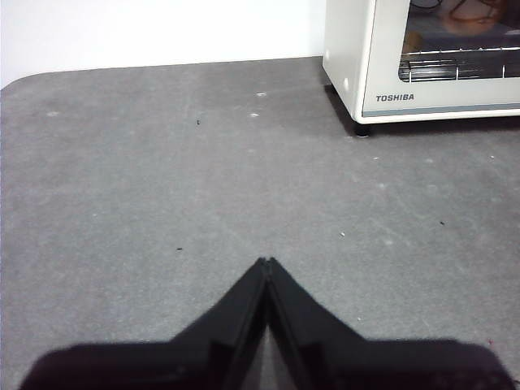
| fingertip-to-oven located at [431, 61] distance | 0.344 metres |
